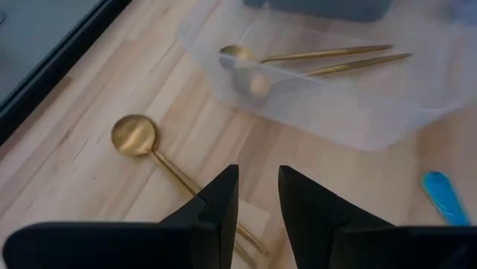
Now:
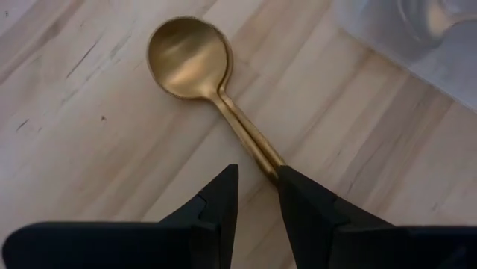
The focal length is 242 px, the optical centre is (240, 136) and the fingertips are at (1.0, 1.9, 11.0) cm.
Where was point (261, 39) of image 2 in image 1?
[176, 116]
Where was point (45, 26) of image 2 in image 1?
[61, 135]
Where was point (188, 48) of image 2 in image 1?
[130, 128]
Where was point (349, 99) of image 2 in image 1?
[226, 137]
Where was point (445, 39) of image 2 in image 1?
[271, 95]
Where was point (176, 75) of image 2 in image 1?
[125, 144]
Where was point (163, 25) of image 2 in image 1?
[120, 123]
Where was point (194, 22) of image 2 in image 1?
[132, 115]
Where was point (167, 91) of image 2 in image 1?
[124, 155]
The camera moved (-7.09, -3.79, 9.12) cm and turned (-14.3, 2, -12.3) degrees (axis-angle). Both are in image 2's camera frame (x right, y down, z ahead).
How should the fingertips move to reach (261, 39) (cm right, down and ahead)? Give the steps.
Same point in image 1: (176, 116)
Lens distortion: small
Corrected for the turn = (176, 116) rotated by (14.3, -2, 12.3) degrees = (176, 37)
Disparity in x = 176 - 261 = -85 px
Pixels from centre = 176 - 240 = -64 px
Depth = (focal length × move right - pixels from centre × move ahead) / disparity = (242 × (-7.09) - (-64) × 9.12) / (-85) = (-1715.78 - (-583.68)) / (-85) = -1132.1 / (-85) = 13.3 cm
Right of the camera = (x - centre x) × depth / focal length = (261 - 240) × 13.3 / 242 = 1.2 cm
Down from the camera = (y - centre y) × depth / focal length = (39 - 136) × 13.3 / 242 = -5.3 cm
From the fingertips = (right, down, depth) - fingertips = (1.2, -5.3, 13.3) - (1.0, 1.9, 11.0) = (0.2, -7.2, 2.3) cm
Between the fingers? no
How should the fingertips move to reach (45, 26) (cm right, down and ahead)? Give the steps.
Same point in image 1: (61, 135)
Lens distortion: small
Corrected for the turn = (61, 135) rotated by (14.3, -2, 12.3) degrees = (49, 30)
Disparity in x = 49 - 45 = 4 px, too small to triangulate
Depth ≈ 13.6 cm
Right of the camera ≈ -11.1 cm
Down from the camera ≈ -6.3 cm
From the fingertips = (right, down, depth) - fingertips = (-11.1, -6.3, 13.6) - (1.0, 1.9, 11.0) = (-12.1, -8.2, 2.6) cm
Between the fingers? no
